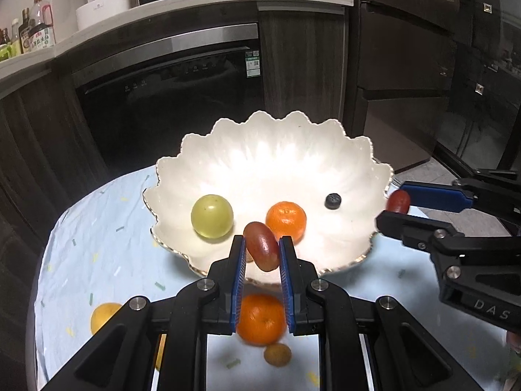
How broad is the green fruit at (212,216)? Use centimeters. Probably around 4.6 centimetres.
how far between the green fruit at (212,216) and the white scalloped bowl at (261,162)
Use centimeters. It's about 14.9 centimetres.
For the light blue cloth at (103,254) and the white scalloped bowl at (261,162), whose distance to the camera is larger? The white scalloped bowl lies farther out.
